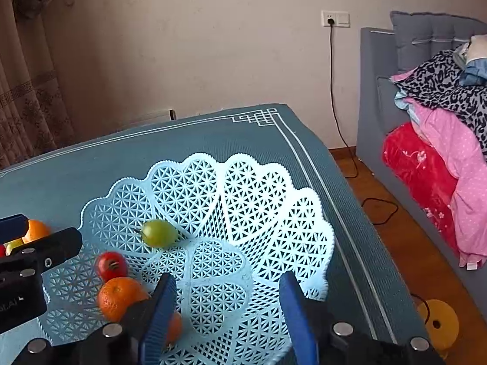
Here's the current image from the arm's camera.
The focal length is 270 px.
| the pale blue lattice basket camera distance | 8.4 in. |
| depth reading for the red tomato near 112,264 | 7.7 in. |
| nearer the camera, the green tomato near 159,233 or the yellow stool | The green tomato. |
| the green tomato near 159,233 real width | 1.3 in. |
